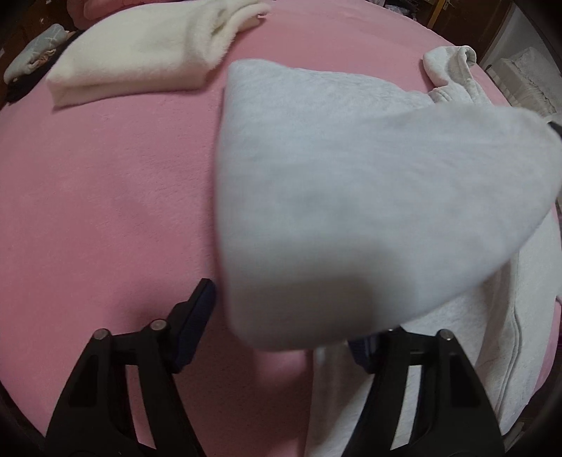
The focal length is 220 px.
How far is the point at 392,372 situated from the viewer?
2.02 inches

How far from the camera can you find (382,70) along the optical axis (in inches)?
9.03

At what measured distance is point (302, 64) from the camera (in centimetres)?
20.5

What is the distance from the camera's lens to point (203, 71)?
15.6 cm

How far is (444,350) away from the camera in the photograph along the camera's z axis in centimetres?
5.4

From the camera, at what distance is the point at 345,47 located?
0.239 metres

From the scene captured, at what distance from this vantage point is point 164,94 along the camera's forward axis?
0.166 meters

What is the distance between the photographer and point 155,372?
50mm

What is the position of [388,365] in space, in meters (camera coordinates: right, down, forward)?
(0.037, 0.047, 0.055)

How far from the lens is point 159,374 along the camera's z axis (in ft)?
0.163
